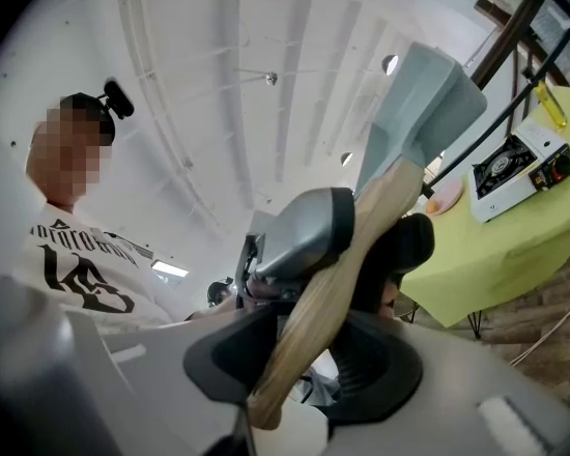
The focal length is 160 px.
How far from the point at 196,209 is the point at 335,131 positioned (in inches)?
214.24

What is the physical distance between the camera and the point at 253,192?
15.117 feet

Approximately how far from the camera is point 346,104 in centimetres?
439.5

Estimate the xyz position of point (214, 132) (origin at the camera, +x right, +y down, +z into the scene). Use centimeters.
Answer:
(-130.9, -171.2, 249.5)

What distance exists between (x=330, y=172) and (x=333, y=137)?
1.435m

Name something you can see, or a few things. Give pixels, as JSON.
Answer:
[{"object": "pan", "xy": [421, 98]}, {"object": "handle", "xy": [328, 290]}]

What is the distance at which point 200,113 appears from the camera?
6.746 ft

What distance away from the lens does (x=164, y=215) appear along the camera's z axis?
2746 millimetres

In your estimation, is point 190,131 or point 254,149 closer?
point 190,131

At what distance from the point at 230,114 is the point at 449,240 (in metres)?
3.383

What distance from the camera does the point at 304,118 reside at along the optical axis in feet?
12.977

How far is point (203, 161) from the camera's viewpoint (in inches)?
107.58

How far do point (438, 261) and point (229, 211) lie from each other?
4.535 metres

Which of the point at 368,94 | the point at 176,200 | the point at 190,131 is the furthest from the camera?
the point at 368,94

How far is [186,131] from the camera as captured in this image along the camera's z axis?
81.60 inches

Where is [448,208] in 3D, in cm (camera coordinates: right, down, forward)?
(73.7, -9.3, 49.0)

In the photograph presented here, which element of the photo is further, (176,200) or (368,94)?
(368,94)

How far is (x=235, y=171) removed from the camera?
11.867 ft
